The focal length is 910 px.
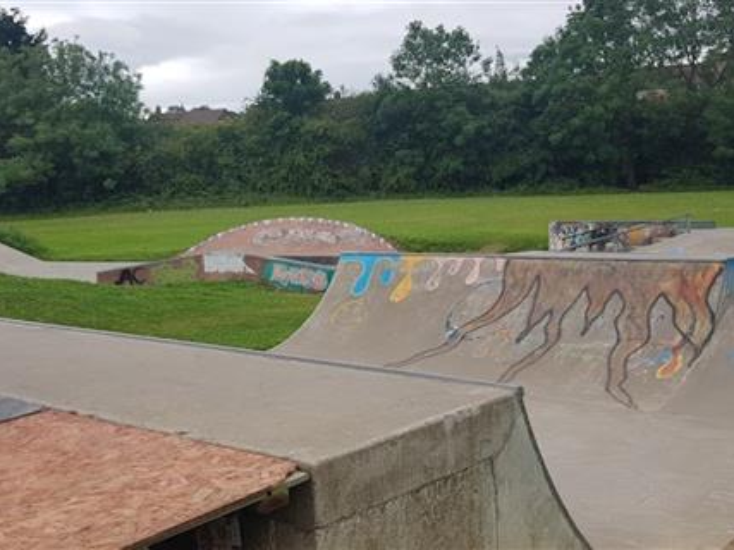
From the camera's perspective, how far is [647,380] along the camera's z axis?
27.3 ft

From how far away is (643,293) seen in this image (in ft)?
30.4

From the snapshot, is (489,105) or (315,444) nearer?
(315,444)

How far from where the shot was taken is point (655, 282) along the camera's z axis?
30.4 ft

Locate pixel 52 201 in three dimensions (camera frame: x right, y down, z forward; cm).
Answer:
(-1690, -392, 4861)

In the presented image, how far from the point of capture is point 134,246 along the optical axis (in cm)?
2774

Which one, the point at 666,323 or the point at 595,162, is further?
the point at 595,162

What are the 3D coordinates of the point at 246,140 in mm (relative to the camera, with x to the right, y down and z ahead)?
(-6856, -7685, 51749)

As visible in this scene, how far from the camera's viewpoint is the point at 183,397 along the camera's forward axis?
4.62 m

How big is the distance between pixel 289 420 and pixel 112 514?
122cm

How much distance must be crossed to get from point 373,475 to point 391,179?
155ft

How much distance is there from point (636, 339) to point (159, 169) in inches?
1731

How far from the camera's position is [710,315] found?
28.6 feet

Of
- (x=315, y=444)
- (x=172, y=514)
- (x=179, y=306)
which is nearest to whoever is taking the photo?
(x=172, y=514)

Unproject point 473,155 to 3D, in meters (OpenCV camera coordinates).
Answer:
(5.78, -6.48, 49.56)

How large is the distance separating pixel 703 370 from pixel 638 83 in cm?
4171

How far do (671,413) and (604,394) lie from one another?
71cm

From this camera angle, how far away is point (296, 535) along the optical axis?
10.6 feet

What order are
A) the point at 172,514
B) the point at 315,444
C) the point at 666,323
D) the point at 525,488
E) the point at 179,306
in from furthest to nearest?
the point at 179,306 > the point at 666,323 > the point at 525,488 > the point at 315,444 > the point at 172,514

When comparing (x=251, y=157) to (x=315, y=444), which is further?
(x=251, y=157)

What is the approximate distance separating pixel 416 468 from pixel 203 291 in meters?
13.6

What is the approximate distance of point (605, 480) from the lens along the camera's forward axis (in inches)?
240

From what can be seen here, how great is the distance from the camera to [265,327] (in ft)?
42.2
